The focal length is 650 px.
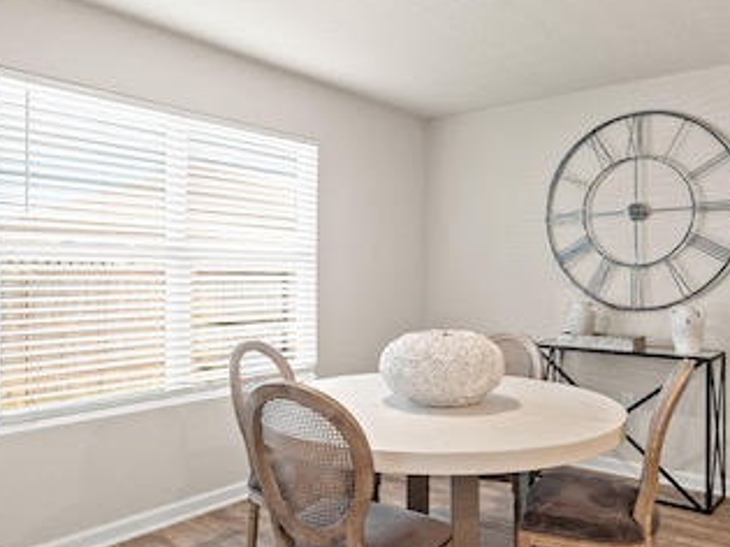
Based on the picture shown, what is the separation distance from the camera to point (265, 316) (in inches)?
147

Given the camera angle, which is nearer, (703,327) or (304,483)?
(304,483)

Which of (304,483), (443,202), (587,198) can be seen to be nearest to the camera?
(304,483)

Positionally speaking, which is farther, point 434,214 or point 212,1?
point 434,214

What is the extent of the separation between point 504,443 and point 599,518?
19.3 inches

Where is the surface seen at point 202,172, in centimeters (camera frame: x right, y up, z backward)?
(-82, 52, -341)

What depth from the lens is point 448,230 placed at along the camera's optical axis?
4635 millimetres

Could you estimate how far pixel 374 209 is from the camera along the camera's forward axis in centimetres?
437

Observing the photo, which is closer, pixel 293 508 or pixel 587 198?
pixel 293 508

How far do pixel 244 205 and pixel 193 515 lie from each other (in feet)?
5.30

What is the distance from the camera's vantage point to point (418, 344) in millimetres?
2236

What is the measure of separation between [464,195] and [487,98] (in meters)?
0.70

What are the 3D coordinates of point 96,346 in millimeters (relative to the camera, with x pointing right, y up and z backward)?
(-1181, -324, -2992)

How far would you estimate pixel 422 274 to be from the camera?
476 cm

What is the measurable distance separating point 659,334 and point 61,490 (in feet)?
10.3

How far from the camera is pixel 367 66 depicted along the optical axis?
11.9 ft

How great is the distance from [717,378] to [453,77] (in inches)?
88.9

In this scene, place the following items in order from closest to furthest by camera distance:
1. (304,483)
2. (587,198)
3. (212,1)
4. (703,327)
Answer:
(304,483), (212,1), (703,327), (587,198)

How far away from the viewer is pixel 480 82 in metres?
3.85

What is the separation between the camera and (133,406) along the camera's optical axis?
3.10 m

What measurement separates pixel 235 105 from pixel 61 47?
895 millimetres

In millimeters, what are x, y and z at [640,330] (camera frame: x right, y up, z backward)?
(1636, -333, -3711)

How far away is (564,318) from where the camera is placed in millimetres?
4023
